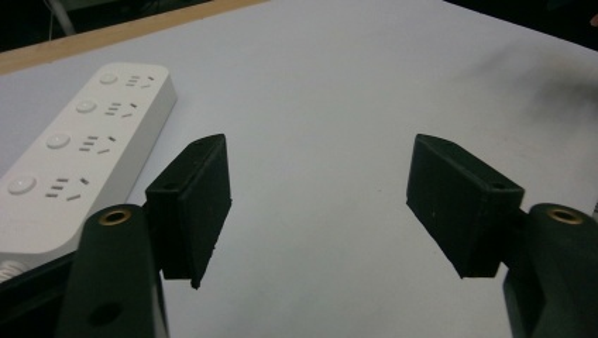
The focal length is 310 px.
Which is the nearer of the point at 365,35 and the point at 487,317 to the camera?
the point at 487,317

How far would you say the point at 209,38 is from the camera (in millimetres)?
416

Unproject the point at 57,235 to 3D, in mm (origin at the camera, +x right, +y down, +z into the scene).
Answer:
(-142, 39, 178)

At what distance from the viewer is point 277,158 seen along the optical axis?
274mm

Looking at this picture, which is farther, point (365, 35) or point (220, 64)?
point (365, 35)

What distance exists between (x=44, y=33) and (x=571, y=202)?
2138 millimetres

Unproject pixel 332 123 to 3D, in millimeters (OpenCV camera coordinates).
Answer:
(33, -47, 310)

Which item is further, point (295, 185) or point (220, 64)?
point (220, 64)

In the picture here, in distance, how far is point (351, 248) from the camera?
0.713 ft

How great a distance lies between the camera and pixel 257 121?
0.306m

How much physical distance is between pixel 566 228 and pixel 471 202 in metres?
0.019

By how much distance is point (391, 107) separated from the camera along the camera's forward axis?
334 millimetres

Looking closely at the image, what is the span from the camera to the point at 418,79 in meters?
0.377

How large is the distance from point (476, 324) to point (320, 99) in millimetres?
245

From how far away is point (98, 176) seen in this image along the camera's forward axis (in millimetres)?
209

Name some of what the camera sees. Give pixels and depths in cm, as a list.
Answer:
- power strip (78,148): 22.5 cm

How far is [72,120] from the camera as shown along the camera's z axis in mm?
244

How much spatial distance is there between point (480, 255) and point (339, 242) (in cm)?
14.6
